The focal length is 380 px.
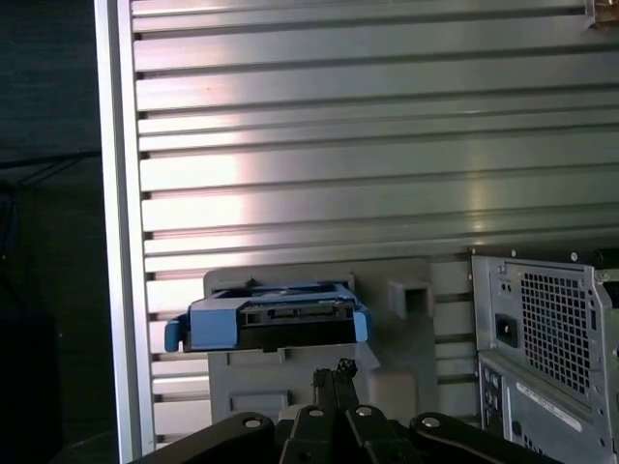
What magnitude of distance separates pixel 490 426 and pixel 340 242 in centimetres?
21.6

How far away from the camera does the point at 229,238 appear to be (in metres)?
0.37

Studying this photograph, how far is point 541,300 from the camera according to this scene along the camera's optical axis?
0.28 m

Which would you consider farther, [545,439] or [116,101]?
[116,101]

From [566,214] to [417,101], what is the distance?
0.607 ft

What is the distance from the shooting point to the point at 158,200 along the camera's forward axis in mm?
374

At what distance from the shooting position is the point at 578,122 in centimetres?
37.6

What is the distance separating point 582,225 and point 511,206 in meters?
0.07

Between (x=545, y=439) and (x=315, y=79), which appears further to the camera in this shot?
(x=315, y=79)

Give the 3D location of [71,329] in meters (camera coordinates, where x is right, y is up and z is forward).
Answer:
(-0.755, -0.294, 1.197)

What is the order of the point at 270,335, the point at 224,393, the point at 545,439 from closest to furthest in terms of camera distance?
the point at 270,335, the point at 545,439, the point at 224,393

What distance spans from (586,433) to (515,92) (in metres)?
0.30

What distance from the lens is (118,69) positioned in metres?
0.38

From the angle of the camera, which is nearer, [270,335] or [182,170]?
[270,335]

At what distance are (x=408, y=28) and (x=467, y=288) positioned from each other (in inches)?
10.34

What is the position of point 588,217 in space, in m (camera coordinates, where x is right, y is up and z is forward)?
(0.276, 0.019, 0.374)

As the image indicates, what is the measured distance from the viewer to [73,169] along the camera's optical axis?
1.22 m

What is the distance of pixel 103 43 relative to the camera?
1.231 ft

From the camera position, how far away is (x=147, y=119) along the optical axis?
37.6cm

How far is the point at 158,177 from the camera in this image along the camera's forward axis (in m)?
0.38

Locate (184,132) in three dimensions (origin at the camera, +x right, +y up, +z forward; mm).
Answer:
(-124, 102, 375)

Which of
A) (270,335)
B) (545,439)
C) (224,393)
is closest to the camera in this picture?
(270,335)

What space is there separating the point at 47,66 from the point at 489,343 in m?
1.50
